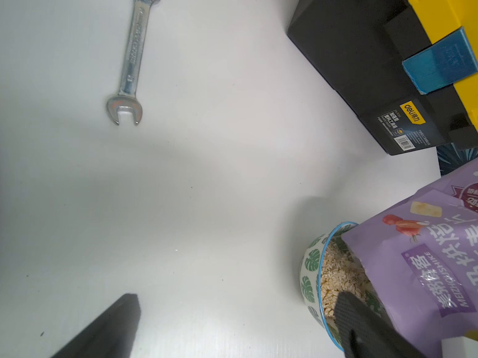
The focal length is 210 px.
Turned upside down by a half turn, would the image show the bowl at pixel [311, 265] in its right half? no
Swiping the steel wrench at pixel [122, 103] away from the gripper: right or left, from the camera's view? left
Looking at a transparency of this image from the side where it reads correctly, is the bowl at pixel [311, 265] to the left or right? right
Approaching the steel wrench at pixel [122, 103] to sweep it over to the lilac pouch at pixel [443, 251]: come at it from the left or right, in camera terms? left
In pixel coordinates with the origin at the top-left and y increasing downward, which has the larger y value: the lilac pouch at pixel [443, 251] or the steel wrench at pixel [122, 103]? the lilac pouch
